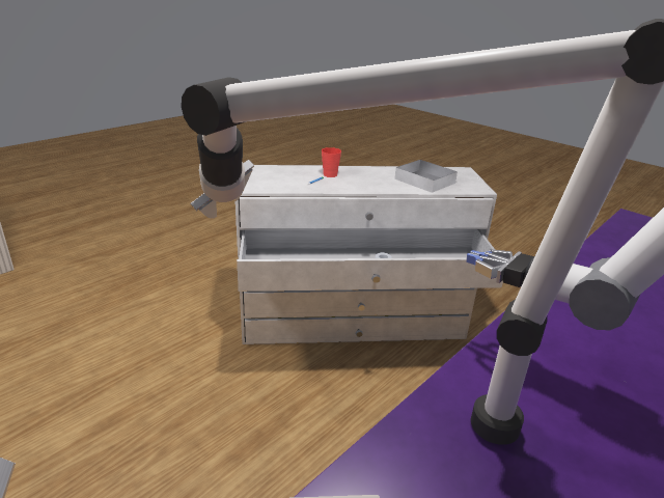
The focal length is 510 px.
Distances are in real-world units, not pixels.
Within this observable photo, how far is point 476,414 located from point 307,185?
3.801 ft

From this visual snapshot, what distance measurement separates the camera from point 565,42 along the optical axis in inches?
18.91

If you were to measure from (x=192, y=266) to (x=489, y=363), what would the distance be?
1.836 m

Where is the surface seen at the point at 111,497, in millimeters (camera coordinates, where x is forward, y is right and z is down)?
(1376, -592, 667)

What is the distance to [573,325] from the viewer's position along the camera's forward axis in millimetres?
976

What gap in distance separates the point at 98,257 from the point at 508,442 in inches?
88.46

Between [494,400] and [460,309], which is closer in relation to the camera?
[494,400]

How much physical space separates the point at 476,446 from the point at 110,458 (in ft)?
3.902

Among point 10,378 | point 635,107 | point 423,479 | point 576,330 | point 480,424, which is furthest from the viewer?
point 10,378

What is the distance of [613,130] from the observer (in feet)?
1.651

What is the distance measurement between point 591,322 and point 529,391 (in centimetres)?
15.6

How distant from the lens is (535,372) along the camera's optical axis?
853 millimetres

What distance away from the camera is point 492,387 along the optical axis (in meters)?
0.704

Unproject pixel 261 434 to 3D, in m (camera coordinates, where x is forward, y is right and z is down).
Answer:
(1.585, -0.216, 0.572)

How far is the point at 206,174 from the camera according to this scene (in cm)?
67.5

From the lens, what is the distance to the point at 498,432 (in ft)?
2.307

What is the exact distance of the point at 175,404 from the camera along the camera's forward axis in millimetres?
1677

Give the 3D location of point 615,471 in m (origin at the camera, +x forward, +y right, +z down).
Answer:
(0.687, 0.380, 0.298)

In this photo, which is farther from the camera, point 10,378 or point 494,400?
point 10,378

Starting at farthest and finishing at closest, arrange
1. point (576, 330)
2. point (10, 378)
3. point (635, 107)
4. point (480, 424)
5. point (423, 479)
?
point (10, 378) > point (576, 330) > point (480, 424) > point (423, 479) > point (635, 107)

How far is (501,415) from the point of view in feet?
2.319

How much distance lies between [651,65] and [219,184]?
0.499m

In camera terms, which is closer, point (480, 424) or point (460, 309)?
point (480, 424)
